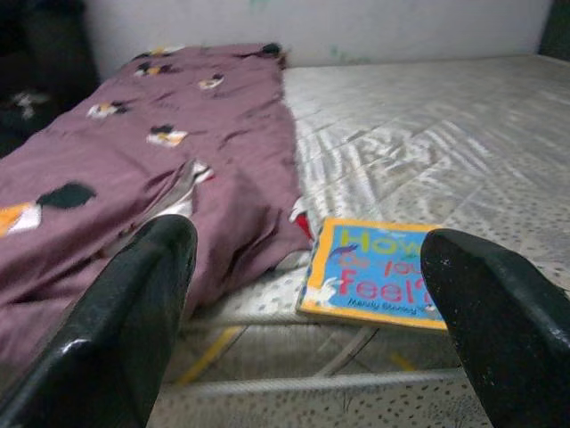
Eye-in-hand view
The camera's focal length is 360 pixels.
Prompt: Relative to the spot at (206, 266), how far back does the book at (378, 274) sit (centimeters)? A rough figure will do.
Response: 6 cm

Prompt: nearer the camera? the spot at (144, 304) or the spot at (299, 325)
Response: the spot at (144, 304)

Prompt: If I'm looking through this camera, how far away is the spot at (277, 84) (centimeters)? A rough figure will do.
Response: 112 cm

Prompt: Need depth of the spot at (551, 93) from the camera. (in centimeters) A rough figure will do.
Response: 105 cm

